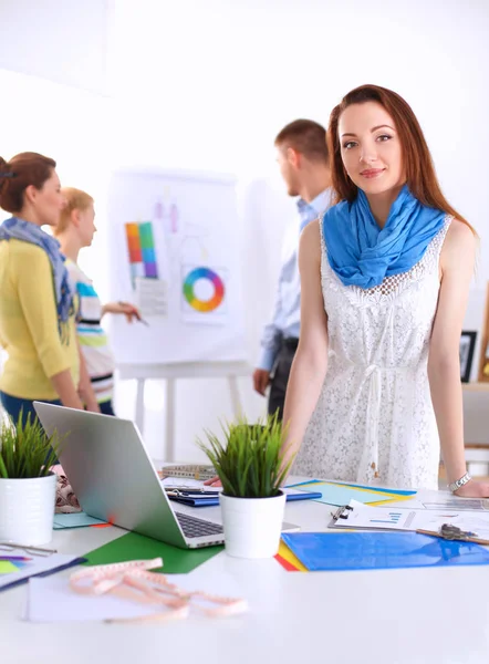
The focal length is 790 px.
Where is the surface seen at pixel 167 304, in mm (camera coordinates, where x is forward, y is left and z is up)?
(4297, 418, 147)

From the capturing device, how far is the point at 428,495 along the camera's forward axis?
4.76 feet

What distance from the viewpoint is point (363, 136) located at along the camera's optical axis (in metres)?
1.73

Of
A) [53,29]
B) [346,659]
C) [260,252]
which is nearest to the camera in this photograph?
[346,659]

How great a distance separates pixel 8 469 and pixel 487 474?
13.8 ft

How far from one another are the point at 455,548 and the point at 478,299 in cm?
387

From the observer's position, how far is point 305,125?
12.0 feet

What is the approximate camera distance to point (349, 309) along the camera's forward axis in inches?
71.7

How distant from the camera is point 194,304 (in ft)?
14.3

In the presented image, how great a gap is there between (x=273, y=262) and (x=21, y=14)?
220 centimetres

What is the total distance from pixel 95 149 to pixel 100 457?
369 centimetres

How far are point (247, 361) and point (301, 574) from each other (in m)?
3.58

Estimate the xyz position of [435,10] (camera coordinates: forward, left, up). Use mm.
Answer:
(4750, -1147, 1932)

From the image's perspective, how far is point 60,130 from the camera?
163 inches

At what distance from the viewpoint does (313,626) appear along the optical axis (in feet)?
2.63

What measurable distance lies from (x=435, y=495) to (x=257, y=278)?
3.70m

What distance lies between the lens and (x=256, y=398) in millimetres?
5082

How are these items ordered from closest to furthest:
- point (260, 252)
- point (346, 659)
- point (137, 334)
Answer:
point (346, 659) → point (137, 334) → point (260, 252)

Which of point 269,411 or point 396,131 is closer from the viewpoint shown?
point 396,131

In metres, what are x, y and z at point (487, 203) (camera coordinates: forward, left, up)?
(4.79, -1.47, 0.78)

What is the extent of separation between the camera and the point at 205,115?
198 inches

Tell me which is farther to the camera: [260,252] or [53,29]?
[260,252]
